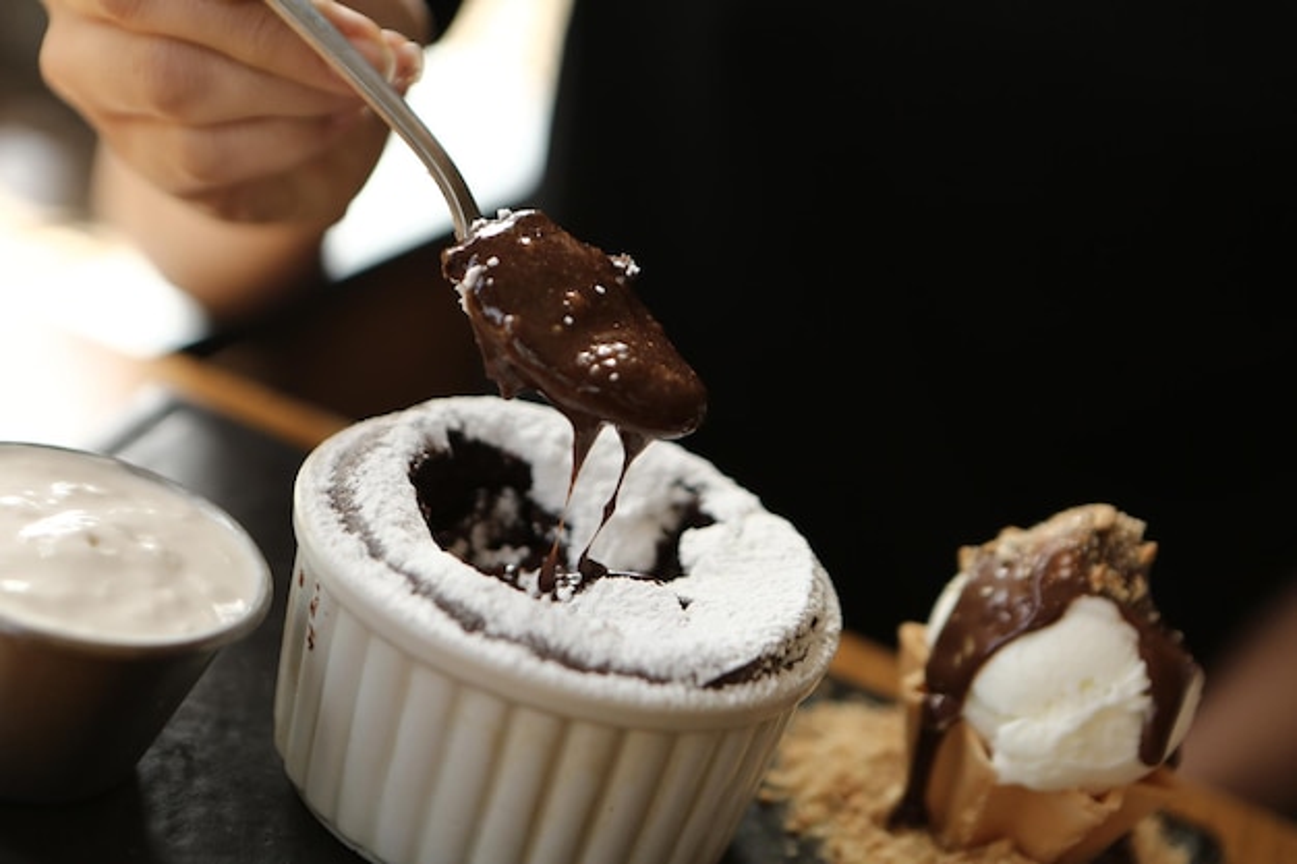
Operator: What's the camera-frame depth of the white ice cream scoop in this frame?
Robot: 35.6 centimeters
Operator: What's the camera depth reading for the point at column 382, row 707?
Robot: 32.2 centimeters
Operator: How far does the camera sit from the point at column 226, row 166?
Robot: 39.6 centimeters
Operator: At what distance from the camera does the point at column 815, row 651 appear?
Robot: 34.0 centimeters
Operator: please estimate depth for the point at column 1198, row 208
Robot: 47.6 centimeters
